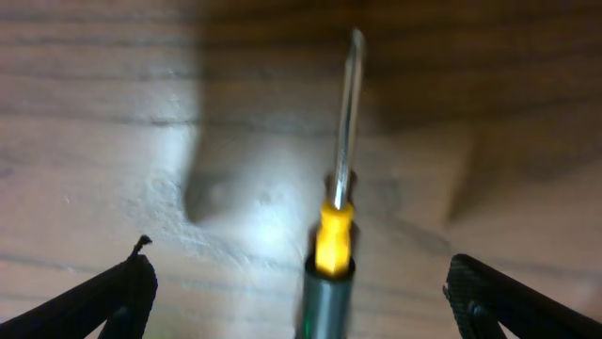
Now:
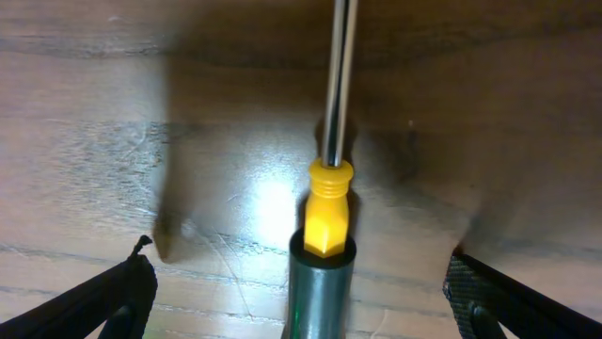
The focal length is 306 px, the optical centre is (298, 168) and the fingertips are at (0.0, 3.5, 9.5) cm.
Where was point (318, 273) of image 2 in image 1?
[326, 287]
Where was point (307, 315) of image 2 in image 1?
[317, 319]
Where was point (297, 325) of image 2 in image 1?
[309, 327]
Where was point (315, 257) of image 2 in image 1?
[325, 274]
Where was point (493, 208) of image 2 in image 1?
[463, 234]
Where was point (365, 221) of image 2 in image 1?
[362, 246]
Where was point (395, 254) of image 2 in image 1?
[386, 271]
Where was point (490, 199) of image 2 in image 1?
[460, 228]
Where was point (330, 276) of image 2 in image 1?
[336, 289]
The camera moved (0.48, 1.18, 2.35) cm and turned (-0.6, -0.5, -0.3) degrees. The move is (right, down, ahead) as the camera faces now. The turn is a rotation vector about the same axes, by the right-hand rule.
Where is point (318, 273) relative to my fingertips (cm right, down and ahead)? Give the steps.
Match in image 1: (326, 287)
Lens distortion: small
Without the rotation = (326, 287) rotated by (0.6, 0.5, 0.3) degrees = (328, 284)
Disparity in y = 284 − 273 = 11 px
Pixels from centre = 284 − 168 = 116 px
Depth = (focal length × move down − pixels from centre × move ahead) ÷ disparity = (306 × 1.18 − 116 × 2.35) ÷ 11 = (361.08 − 272.6) ÷ 11 = 88.48 ÷ 11 = 8.0 cm
Right of the camera = (x − centre x) × depth ÷ focal length = (318 − 298) × 8.0 ÷ 306 = 0.5 cm
Down from the camera = (y − centre y) × depth ÷ focal length = (273 − 168) × 8.0 ÷ 306 = 2.7 cm
From the fingertips = (right, down, depth) − fingertips = (0.5, 2.7, 8.0) − (0.0, 3.5, 9.5) = (0.5, -0.8, -1.5) cm
Between the fingers? maybe
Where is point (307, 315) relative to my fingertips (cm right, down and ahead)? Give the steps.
Match in image 1: (317, 319)
Lens distortion: small
Without the rotation = (317, 319) rotated by (0.6, 0.5, 0.3) degrees = (319, 315)
Disparity in x = 319 − 307 = 12 px
Pixels from centre = 319 − 298 = 21 px
Depth = (focal length × move right − pixels from centre × move ahead) ÷ disparity = (306 × 0.48 − 21 × 2.35) ÷ 12 = (146.88 − 49.35) ÷ 12 = 97.53 ÷ 12 = 8.1 cm
Right of the camera = (x − centre x) × depth ÷ focal length = (307 − 298) × 8.1 ÷ 306 = 0.2 cm
Down from the camera = (y − centre y) × depth ÷ focal length = (315 − 168) × 8.1 ÷ 306 = 3.9 cm
From the fingertips = (right, down, depth) − fingertips = (0.2, 3.9, 8.1) − (0.0, 3.5, 9.5) = (0.2, 0.4, -1.4) cm
Between the fingers? yes
